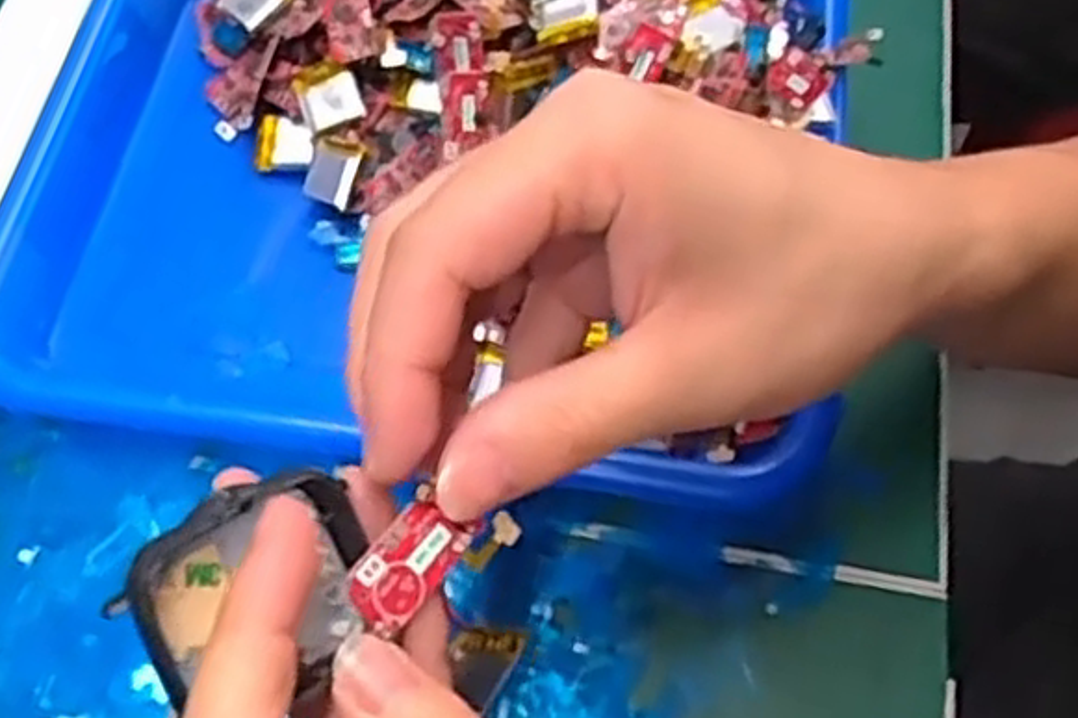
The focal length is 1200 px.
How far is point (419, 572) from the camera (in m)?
0.225
